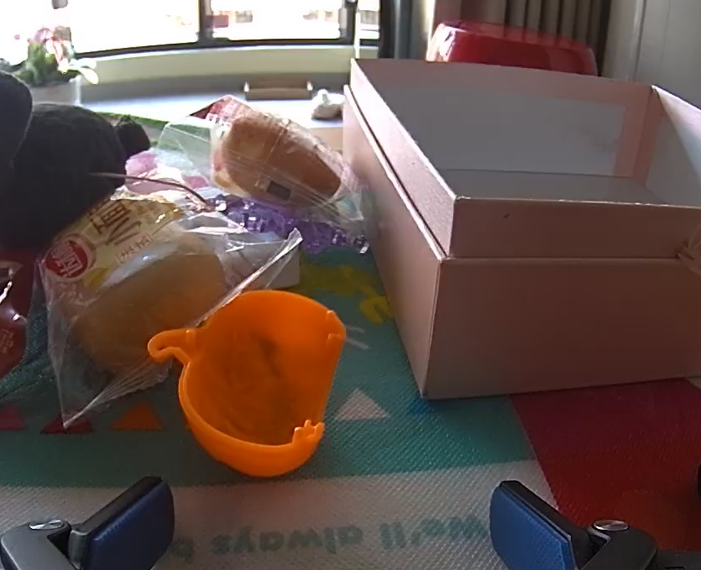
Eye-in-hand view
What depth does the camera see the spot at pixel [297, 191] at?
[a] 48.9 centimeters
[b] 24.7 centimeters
[b] 24.7 centimeters
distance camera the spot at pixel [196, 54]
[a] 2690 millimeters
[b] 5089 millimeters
[a] 2690 millimeters
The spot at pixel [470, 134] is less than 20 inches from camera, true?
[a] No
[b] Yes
[b] Yes
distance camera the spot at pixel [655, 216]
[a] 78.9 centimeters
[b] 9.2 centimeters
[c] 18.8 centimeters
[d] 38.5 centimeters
[c] 18.8 centimeters
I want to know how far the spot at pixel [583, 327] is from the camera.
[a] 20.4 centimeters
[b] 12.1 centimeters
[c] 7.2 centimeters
[a] 20.4 centimeters
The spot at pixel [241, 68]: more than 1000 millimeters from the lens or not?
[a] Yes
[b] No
[a] Yes
